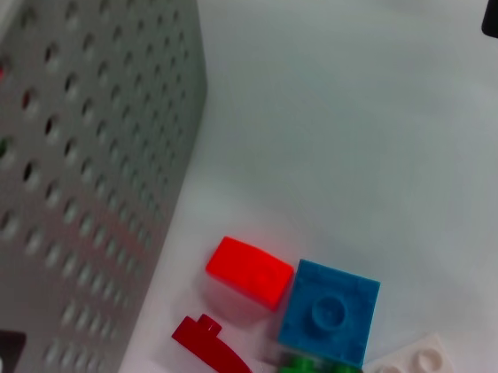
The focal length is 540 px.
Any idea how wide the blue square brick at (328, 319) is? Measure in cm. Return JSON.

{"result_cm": 3.1}

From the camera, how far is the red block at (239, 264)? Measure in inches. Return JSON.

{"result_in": 8.1}

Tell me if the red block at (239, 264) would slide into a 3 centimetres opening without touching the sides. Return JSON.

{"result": true}

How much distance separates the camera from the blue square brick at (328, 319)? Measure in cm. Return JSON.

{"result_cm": 20.2}

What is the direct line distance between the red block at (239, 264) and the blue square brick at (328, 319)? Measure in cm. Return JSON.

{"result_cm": 3.9}

